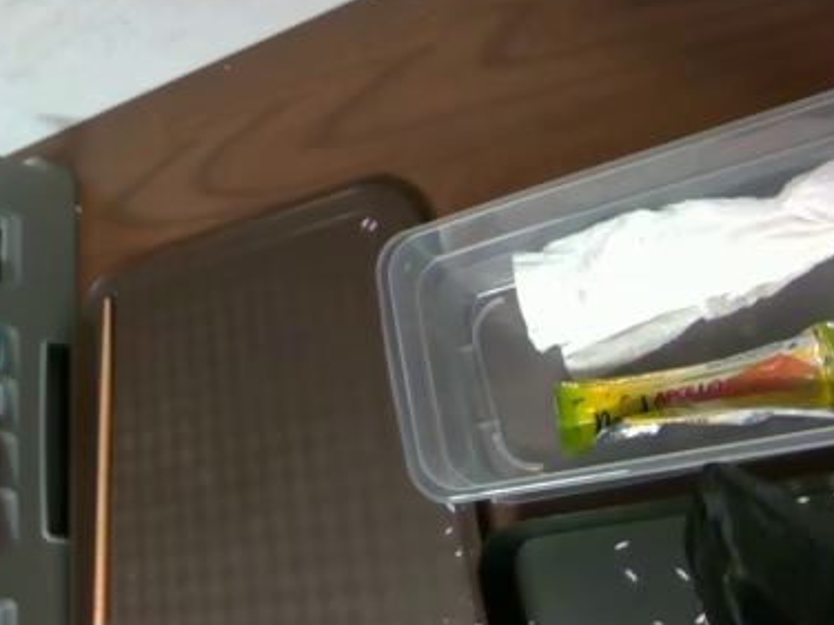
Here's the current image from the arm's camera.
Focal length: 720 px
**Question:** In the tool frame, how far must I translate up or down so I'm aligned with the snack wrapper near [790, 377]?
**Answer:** Shift 11.7 centimetres down.

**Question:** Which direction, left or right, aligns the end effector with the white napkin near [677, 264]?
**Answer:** That's right.

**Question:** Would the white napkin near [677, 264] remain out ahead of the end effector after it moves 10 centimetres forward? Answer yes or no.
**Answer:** yes

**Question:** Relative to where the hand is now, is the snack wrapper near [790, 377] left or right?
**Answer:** Easy: right.

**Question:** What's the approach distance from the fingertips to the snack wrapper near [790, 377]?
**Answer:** 21.2 centimetres or so.

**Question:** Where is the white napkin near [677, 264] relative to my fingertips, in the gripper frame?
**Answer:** The gripper should go 17.7 centimetres right, 8.1 centimetres down and 25.9 centimetres forward.

